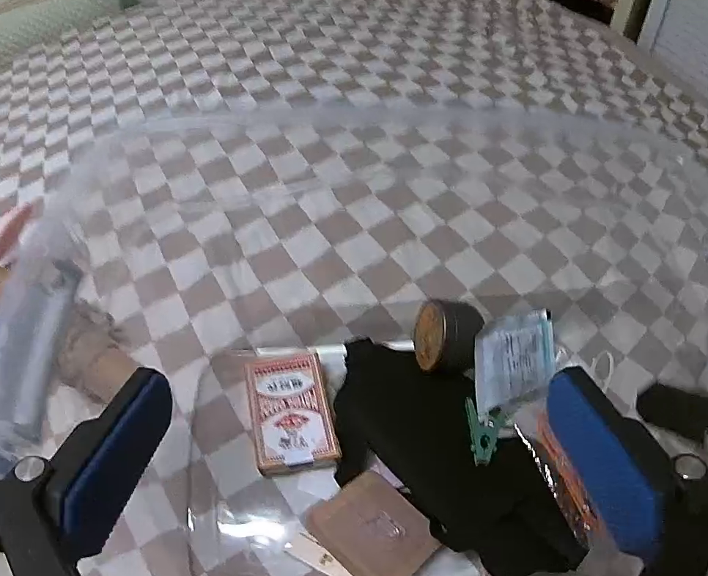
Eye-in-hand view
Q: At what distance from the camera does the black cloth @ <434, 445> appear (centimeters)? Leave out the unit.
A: 28.7
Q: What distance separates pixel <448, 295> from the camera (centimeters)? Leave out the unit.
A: 41.1
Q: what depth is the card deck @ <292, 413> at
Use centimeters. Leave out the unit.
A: 31.8
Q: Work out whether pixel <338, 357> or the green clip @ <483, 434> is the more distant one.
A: pixel <338, 357>
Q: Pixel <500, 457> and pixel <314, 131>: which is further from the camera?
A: pixel <500, 457>
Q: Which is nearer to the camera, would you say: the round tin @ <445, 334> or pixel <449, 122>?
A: pixel <449, 122>
